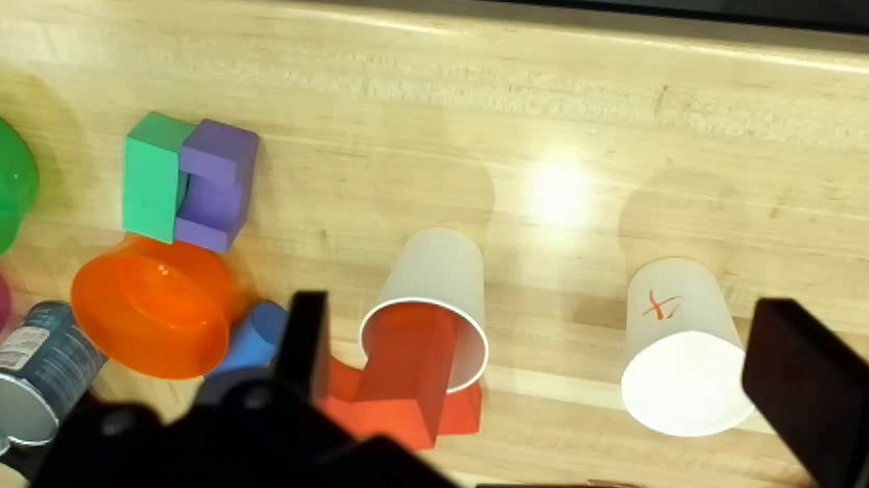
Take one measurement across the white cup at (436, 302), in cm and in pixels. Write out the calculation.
Real size: about 6.8 cm
Edge pixels: (388, 277), (483, 327)
Apparent size = sqrt((483 - 388)^2 + (327 - 277)^2) = 107 px
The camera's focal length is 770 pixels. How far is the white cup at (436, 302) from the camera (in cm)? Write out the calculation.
Distance = focal length * real size / apparent size = 770 * 6.8 / 107 = 48.9 cm
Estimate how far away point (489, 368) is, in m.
0.583
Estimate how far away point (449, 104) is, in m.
0.465
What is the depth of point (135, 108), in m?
0.508
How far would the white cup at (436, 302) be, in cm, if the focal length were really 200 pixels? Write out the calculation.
Distance = focal length * real size / apparent size = 200 * 6.8 / 107 = 12.7 cm
